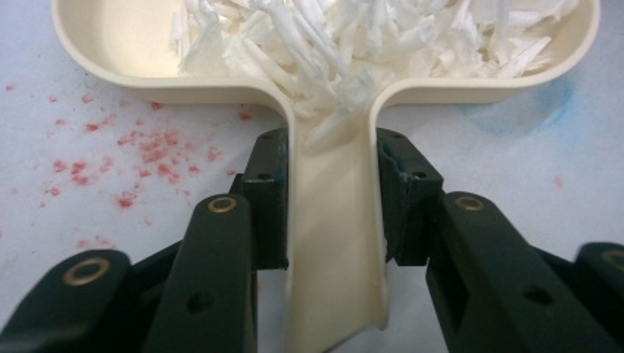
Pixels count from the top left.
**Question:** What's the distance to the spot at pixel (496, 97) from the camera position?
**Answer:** Approximately 0.102m.

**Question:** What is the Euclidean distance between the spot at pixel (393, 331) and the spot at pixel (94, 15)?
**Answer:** Close to 0.146m.

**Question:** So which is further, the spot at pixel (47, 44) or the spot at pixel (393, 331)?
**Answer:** The spot at pixel (47, 44).

